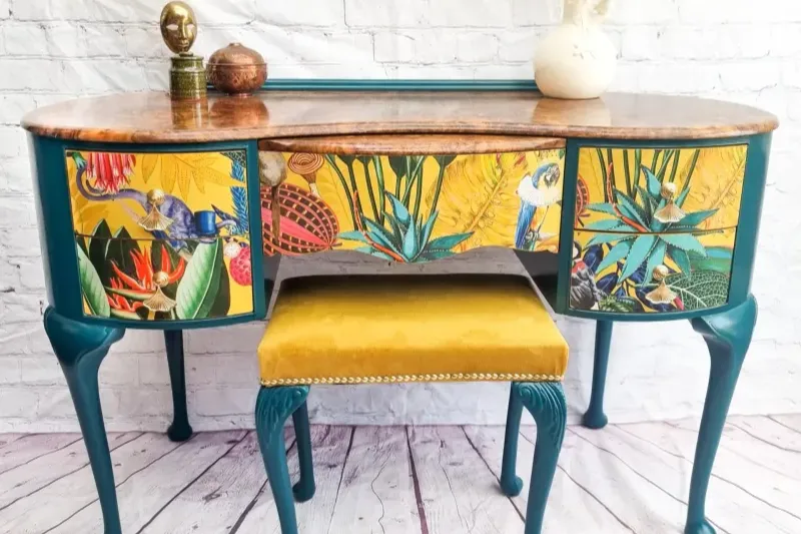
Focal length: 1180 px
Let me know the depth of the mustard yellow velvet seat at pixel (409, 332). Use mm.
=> That's 1864 mm.
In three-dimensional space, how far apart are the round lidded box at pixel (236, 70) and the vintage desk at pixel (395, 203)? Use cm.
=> 47.9 cm or so.
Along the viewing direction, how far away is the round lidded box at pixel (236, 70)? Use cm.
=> 211.3 cm or so.
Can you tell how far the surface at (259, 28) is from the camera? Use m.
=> Estimated at 2.274 m.
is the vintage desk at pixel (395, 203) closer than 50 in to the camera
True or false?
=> False.
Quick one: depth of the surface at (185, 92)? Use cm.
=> Looks like 206.9 cm.
